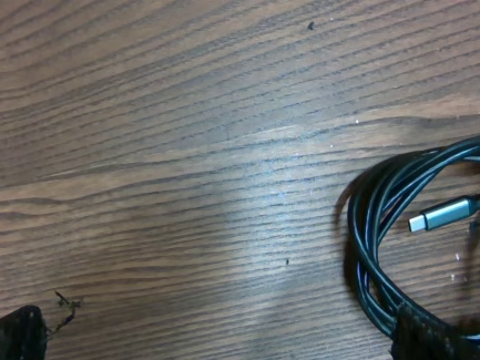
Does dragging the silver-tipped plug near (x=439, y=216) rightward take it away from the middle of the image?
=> Yes
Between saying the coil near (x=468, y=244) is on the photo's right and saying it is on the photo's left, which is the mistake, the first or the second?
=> The second
